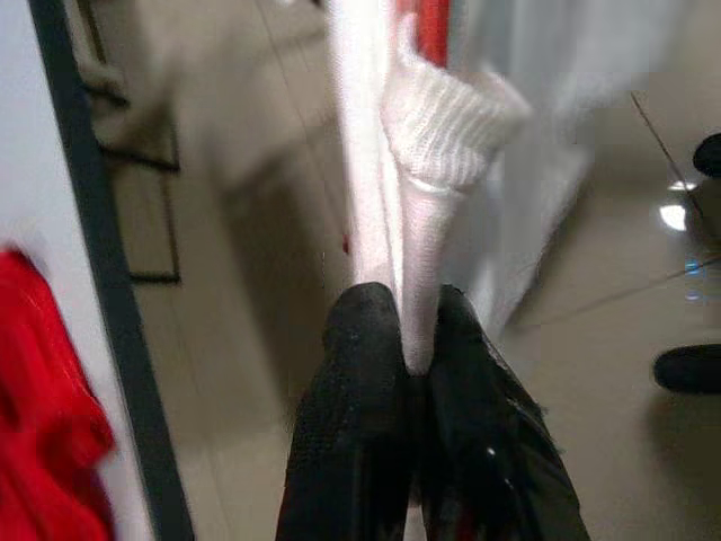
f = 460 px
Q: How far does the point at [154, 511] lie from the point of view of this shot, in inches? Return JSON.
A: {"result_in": 6.4}
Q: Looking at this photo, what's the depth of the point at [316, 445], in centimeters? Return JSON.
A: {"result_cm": 5.8}
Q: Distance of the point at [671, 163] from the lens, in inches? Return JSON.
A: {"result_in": 26.5}
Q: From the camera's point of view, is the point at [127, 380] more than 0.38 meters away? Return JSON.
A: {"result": false}
